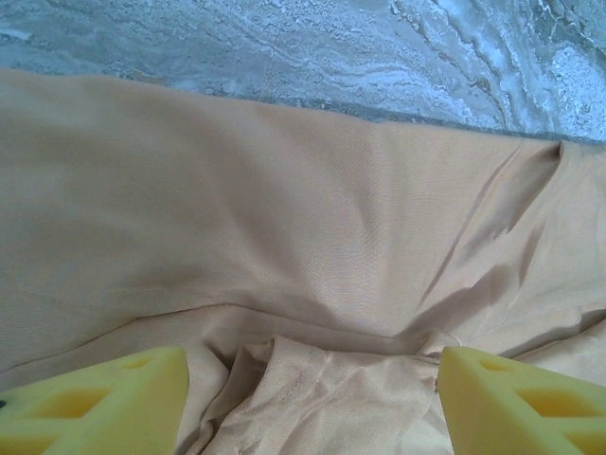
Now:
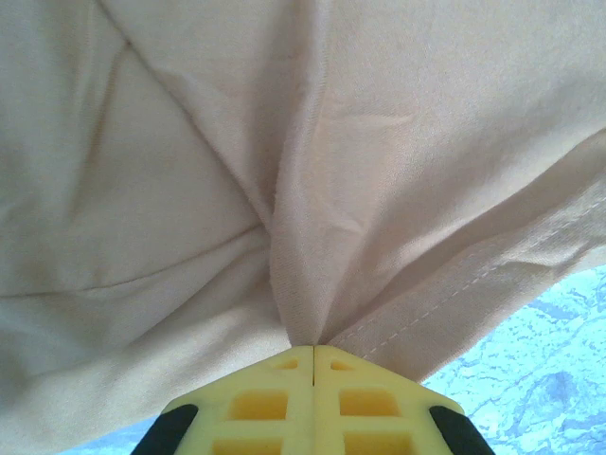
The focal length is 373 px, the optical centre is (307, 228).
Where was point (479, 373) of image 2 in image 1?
out of view
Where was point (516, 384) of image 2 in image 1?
out of view
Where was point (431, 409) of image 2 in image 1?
on the gripper
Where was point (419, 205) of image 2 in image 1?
out of view
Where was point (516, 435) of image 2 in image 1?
out of view
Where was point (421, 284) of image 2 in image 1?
out of view
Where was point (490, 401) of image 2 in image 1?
out of view
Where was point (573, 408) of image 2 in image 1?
out of view
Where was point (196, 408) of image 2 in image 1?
on the gripper
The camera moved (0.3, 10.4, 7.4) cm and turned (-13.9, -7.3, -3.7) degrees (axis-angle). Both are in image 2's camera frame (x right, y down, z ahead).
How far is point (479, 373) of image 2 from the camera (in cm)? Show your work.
In image 1: out of view, so can't triangulate
Estimated depth ~ 15.4 cm
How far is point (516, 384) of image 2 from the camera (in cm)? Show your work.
In image 1: out of view, so can't triangulate
Estimated depth ~ 16.2 cm
